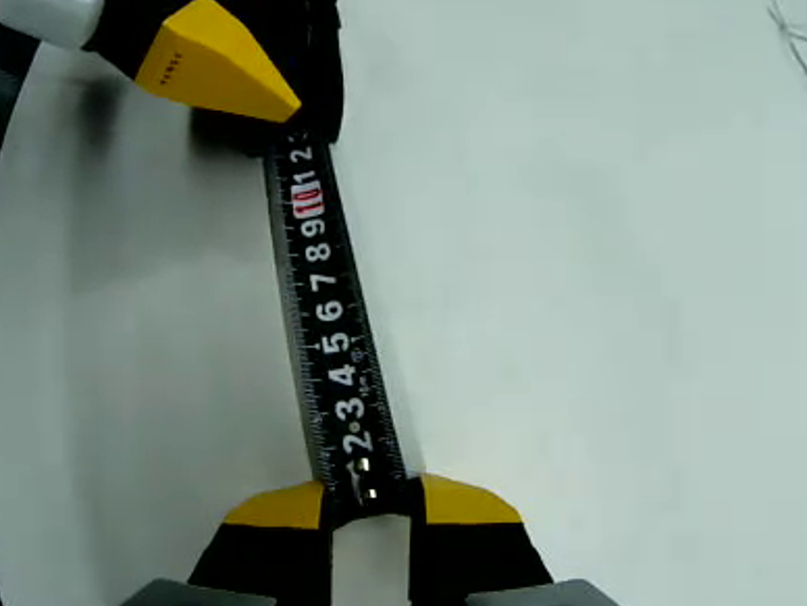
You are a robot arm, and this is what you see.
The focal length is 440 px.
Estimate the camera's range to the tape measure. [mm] 107 millimeters
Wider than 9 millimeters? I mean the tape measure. yes
